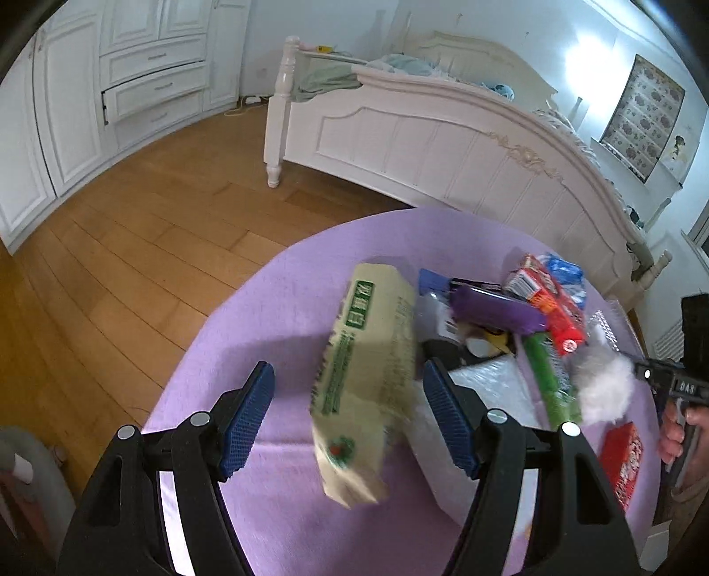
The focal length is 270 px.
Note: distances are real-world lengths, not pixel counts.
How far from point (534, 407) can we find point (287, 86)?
3.810 ft

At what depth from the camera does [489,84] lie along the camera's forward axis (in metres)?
1.780

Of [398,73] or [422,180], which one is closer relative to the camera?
[398,73]

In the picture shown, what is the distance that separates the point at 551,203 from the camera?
79.3cm

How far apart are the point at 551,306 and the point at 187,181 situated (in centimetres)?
147.3

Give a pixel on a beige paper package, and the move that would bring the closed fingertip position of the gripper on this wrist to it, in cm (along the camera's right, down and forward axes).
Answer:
(368,377), offset (1.0, 0.3, -0.6)

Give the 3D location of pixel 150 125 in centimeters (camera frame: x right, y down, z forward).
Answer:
(-135.1, -116.3, 121.5)

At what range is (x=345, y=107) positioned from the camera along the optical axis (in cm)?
83.5

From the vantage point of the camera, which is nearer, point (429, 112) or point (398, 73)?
point (398, 73)

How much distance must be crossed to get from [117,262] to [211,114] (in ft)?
5.573

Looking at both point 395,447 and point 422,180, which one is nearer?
point 395,447

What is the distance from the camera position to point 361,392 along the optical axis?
11.9cm

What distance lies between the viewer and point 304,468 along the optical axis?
0.106 metres

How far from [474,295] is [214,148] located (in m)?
1.750

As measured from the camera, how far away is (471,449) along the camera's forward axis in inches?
2.56

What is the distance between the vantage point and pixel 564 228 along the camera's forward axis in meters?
0.831

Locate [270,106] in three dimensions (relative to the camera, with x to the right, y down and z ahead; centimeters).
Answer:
(-31.0, -76.1, 87.1)

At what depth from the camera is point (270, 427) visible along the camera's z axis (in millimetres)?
114
